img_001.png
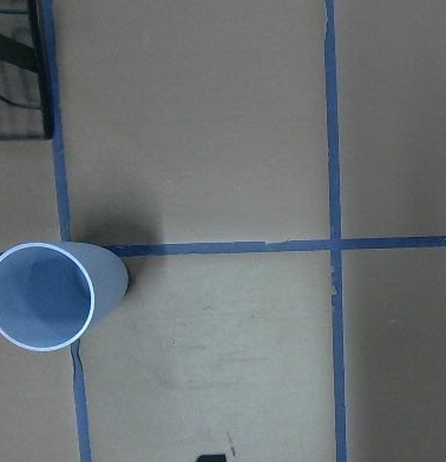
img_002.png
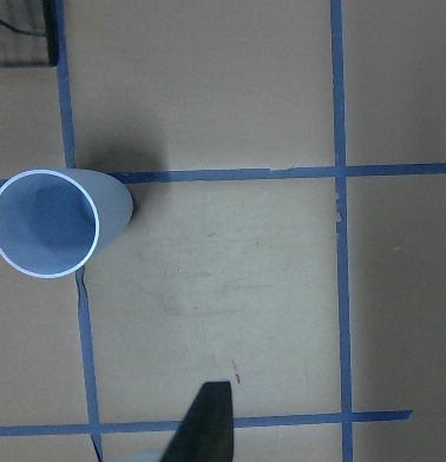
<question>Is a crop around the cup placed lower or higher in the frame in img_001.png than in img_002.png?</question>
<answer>lower</answer>
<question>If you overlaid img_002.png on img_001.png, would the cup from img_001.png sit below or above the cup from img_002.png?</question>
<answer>below</answer>
